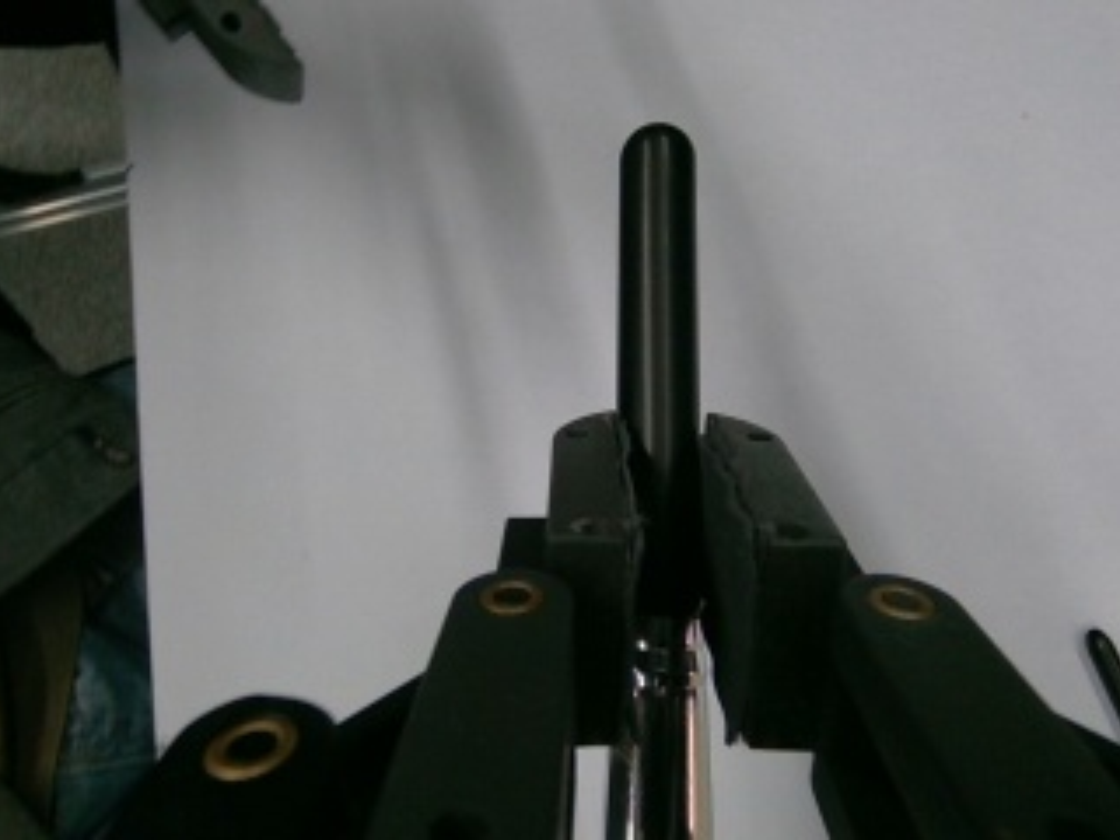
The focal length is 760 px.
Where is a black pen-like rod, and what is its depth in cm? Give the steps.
Pixel: (652, 362)
Endpoints: (658, 127), (658, 614)
Size in pixels = 614 - 127 = 487 px
Physical size ≈ 6.0 cm
Depth = focal length × physical size / size in pixels = 760 × 6.0 / 487 = 9.4 cm
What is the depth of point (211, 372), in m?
0.241
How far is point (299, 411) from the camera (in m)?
0.233
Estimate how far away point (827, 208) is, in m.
0.246
